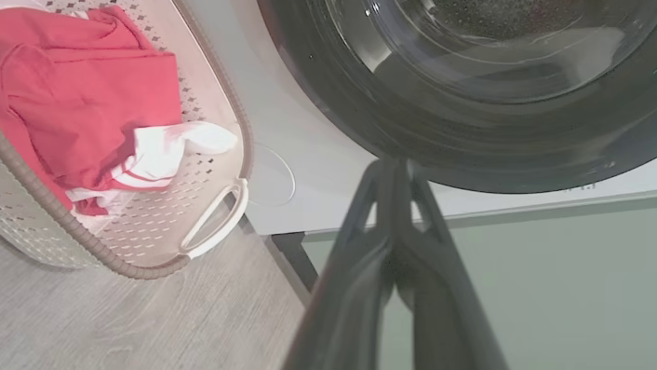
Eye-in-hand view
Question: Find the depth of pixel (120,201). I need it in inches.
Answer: 22.8 inches.

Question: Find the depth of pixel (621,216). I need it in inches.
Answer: 21.4 inches.

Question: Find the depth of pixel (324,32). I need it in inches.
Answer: 18.7 inches.

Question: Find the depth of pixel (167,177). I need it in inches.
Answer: 22.8 inches.

